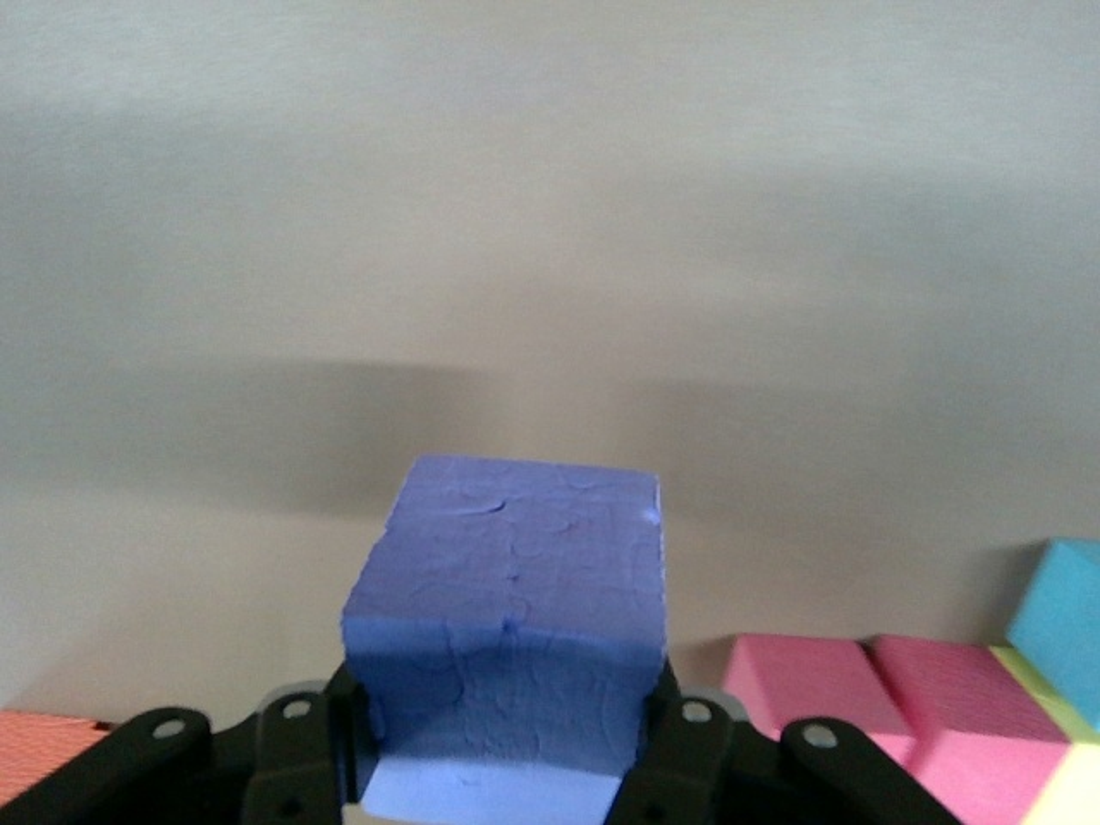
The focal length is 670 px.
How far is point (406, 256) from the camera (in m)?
0.25
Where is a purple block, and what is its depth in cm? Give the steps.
Position in the image: (506, 609)
Opposite edges: (347, 601), (664, 625)
Apparent size = √((664 − 347)² + (625 − 601)²) = 318 px
Physical size ≈ 6.0 cm
Distance from the camera = focal length × physical size / apparent size = 670 × 6.0 / 318 = 12.6 cm
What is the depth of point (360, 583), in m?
0.13
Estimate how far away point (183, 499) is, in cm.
29.3
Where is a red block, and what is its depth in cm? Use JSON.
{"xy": [987, 751], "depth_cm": 28.3}
